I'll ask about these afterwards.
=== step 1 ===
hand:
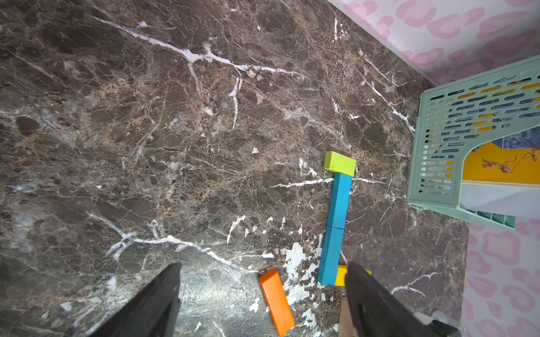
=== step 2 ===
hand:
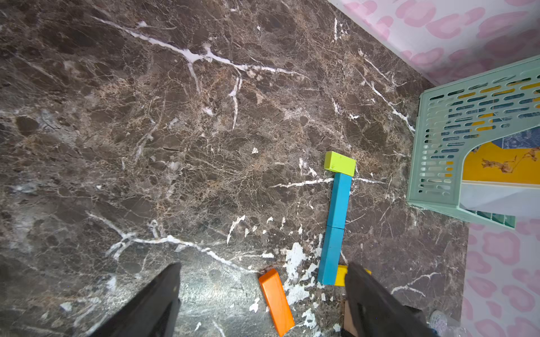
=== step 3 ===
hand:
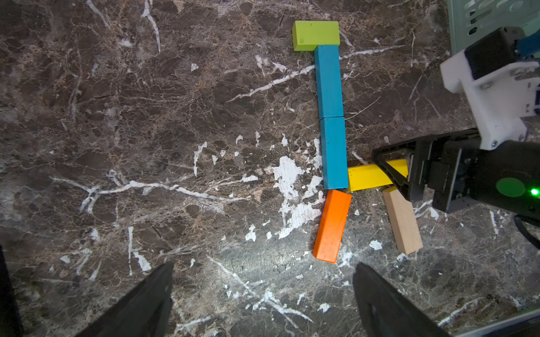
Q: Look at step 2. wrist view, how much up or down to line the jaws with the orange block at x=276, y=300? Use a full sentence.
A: To bring the jaws onto the orange block at x=276, y=300 vertically in the wrist view, the gripper should travel 20.6 centimeters down.
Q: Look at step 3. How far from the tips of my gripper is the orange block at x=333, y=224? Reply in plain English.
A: Distance from the fingertips to the orange block at x=333, y=224: 18.6 centimeters.
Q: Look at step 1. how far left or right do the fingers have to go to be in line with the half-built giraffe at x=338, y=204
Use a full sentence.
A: I need to move sideways to line up with the half-built giraffe at x=338, y=204, and the move is 13.2 centimeters to the right.
